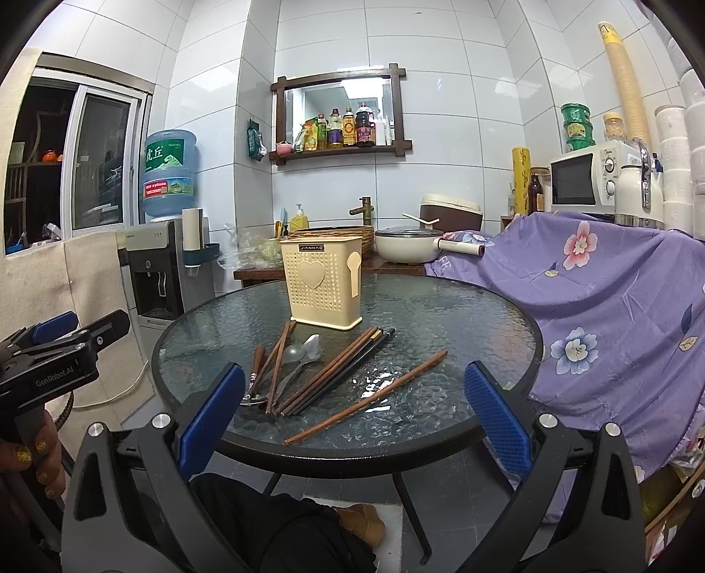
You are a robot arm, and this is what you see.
### Which of these two is further from the camera: pixel (x=315, y=172), pixel (x=257, y=159)?
Depth comparison of pixel (x=315, y=172) and pixel (x=257, y=159): the farther is pixel (x=315, y=172).

### If I'm looking through this camera, how far away is pixel (x=402, y=77)? Give it in cm.
The distance between the lens and pixel (x=402, y=77) is 119 centimeters.

### how far away is pixel (x=522, y=121) from the camera in this shot
Give it in cm.
The depth at pixel (x=522, y=121) is 114 centimeters.

### Do you think pixel (x=339, y=104) or pixel (x=247, y=447) is closer to the camera?
Of pixel (x=247, y=447) and pixel (x=339, y=104), the one nearer the lens is pixel (x=247, y=447).

